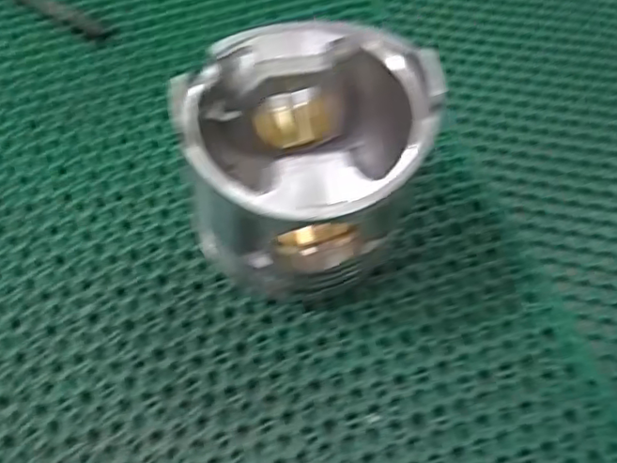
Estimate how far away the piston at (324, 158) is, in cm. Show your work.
Opposite edges: (307, 20), (307, 299)
Actual size ~ 14.1 cm
Apparent size = 299 - 20 = 279 px
Focal length ~ 600 px
Distance from the camera = focal length * actual size / apparent size = 600 * 14.1 / 279 = 30.3 cm
